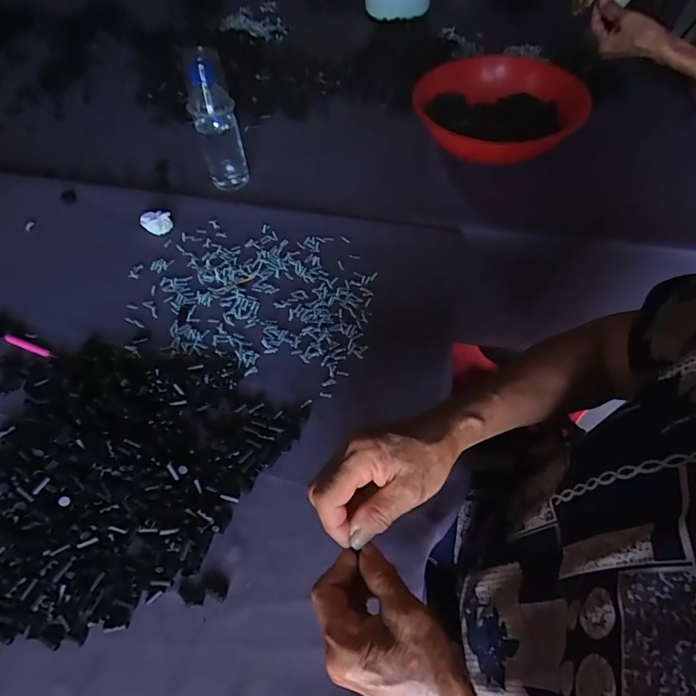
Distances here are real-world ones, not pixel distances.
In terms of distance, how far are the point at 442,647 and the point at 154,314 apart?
1.529 ft

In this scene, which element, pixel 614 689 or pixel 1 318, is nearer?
pixel 614 689

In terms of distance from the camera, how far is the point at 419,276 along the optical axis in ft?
2.120

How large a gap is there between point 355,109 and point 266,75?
0.181m

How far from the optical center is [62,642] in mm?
360

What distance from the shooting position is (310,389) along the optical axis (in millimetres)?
479

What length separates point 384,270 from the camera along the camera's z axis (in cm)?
64.9

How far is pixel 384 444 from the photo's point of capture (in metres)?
0.297

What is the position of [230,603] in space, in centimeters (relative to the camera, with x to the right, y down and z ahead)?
(-9.9, 21.6, 37.2)

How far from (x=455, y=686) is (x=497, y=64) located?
80.2 centimetres

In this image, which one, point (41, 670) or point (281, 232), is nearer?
point (41, 670)

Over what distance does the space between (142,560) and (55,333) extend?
0.309 metres

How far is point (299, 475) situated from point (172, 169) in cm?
56.4

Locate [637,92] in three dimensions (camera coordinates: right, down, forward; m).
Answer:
(0.445, -0.392, 0.678)

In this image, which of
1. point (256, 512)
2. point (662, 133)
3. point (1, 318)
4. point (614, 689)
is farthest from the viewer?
point (662, 133)

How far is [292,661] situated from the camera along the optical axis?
35.0cm

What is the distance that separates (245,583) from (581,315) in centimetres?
54.8

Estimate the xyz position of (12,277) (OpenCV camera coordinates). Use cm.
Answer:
(-45.0, -9.5, 59.2)

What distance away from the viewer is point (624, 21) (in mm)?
621

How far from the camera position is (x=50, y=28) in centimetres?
100.9

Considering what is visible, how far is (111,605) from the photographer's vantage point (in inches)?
14.61

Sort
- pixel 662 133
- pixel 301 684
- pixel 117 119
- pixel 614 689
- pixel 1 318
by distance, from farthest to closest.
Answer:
1. pixel 117 119
2. pixel 662 133
3. pixel 1 318
4. pixel 301 684
5. pixel 614 689

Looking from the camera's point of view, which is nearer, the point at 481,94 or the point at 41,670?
the point at 41,670
